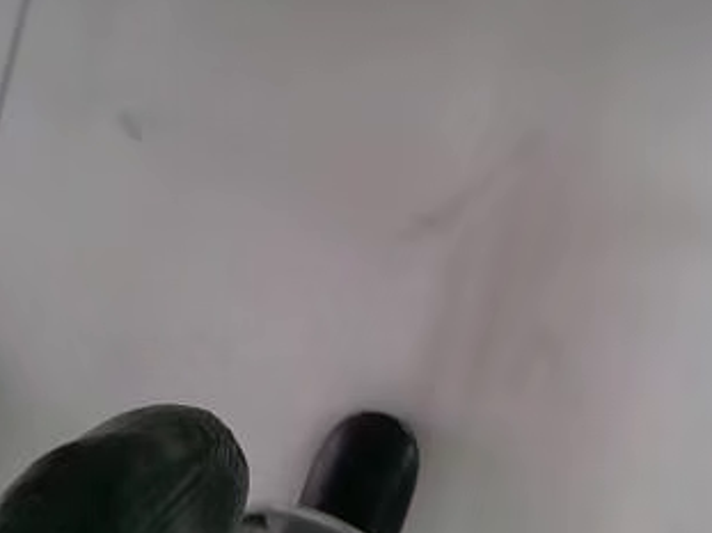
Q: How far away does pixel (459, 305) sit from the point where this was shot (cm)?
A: 64.5 cm
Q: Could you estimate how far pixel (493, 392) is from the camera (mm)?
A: 637 mm
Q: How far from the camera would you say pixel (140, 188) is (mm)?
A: 662 mm
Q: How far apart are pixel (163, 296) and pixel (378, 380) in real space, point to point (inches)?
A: 6.2 in
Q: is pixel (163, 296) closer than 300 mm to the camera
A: No
